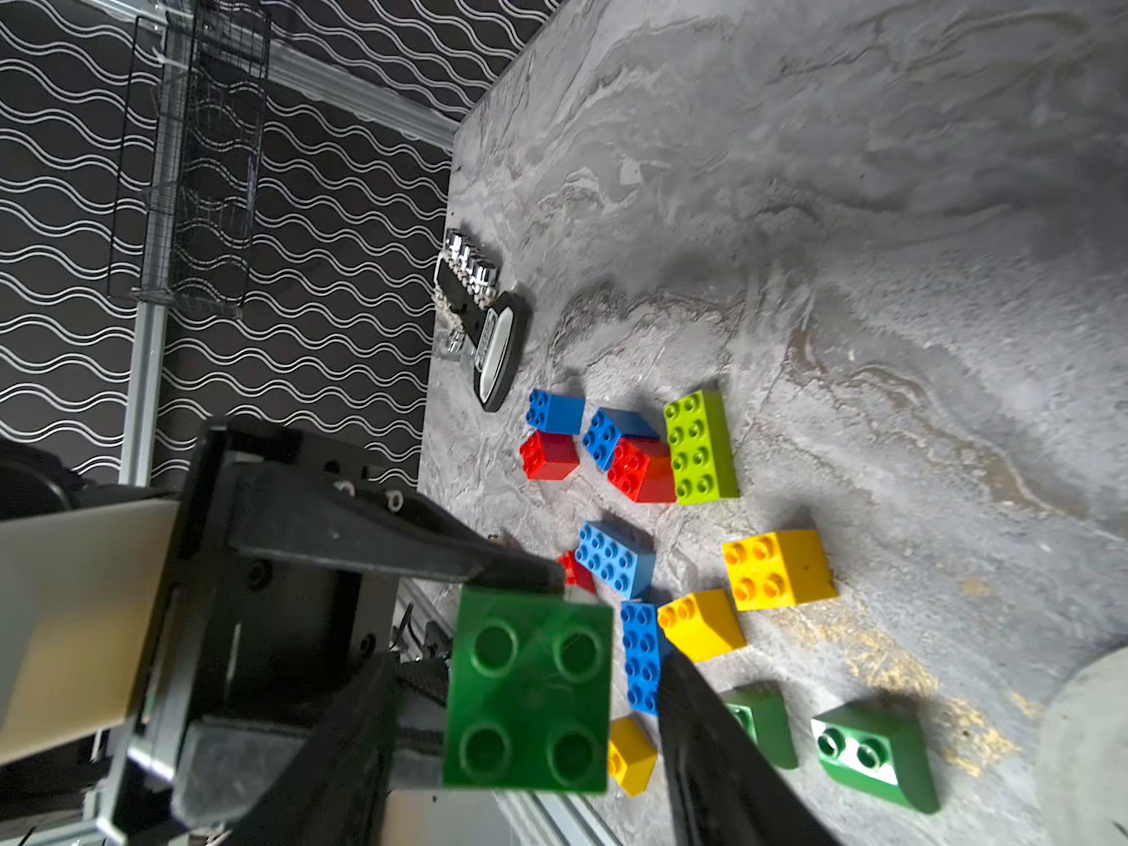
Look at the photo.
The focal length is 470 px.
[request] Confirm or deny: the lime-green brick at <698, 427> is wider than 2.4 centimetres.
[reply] Yes
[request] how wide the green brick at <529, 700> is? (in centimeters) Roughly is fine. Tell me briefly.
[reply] 3 centimetres or so.
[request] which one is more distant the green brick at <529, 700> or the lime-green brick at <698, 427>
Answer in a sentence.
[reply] The lime-green brick is farther.
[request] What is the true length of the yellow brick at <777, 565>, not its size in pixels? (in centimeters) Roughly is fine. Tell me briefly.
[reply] Maybe 5 centimetres.
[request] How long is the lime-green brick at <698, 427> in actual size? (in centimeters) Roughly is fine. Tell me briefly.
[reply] 6 centimetres end to end.
